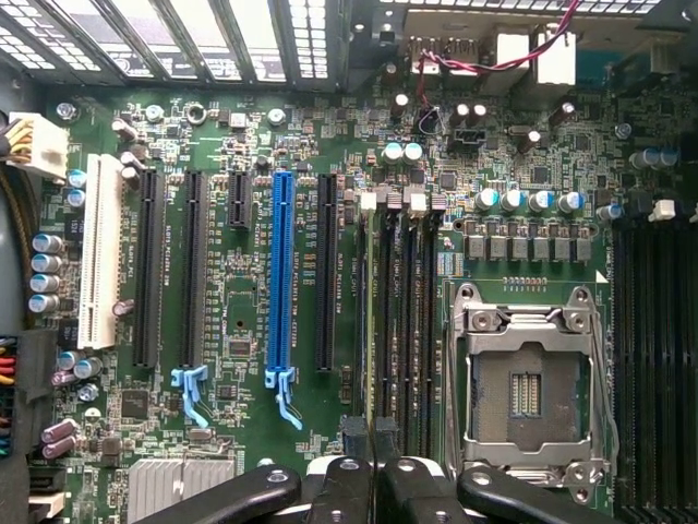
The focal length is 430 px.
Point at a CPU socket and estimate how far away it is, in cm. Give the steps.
Position in the image: (529, 382)
Edge pixels: (460, 394), (606, 391)
Span in pixels = √((606 - 460)² + (394 - 391)²) = 146 px
True span ≈ 7.1 cm
Distance from the camera = focal length × true span / span in pixels = 430 × 7.1 / 146 = 20.9 cm
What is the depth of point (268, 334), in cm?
19.5
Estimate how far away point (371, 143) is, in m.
0.208
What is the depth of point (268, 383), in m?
0.189
